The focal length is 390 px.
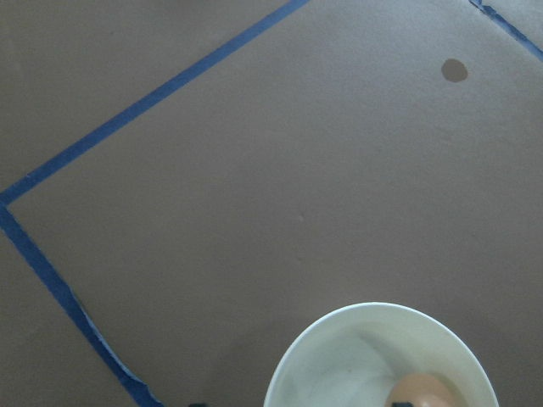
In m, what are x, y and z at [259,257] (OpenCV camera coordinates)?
(-0.008, 0.034, 0.258)

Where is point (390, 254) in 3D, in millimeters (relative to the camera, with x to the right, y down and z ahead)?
(81, 33, 269)

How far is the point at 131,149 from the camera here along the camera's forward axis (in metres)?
0.271

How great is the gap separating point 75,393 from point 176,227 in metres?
0.109

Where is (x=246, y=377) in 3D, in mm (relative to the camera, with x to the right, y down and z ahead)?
(-15, 102, 234)

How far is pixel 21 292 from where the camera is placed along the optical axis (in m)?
0.234

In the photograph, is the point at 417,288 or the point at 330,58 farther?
the point at 330,58

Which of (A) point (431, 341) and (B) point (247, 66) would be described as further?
(B) point (247, 66)

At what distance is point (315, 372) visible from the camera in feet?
0.771

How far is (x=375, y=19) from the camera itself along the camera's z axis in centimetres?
33.3

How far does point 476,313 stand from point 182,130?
236mm

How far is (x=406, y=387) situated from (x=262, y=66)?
24.2 centimetres

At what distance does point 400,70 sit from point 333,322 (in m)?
0.212

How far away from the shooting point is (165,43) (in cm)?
30.1

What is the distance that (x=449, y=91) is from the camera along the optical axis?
318 mm

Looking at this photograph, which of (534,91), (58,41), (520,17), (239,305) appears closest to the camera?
(239,305)

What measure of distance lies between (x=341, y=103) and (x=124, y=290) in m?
0.203

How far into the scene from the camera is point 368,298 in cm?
25.7

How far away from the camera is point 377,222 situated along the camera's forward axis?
275mm

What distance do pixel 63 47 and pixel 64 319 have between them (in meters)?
0.196

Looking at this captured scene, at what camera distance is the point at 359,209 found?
0.909 feet

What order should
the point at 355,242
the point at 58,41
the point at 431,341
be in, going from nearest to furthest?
the point at 431,341, the point at 355,242, the point at 58,41

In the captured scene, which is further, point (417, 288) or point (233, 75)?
point (233, 75)
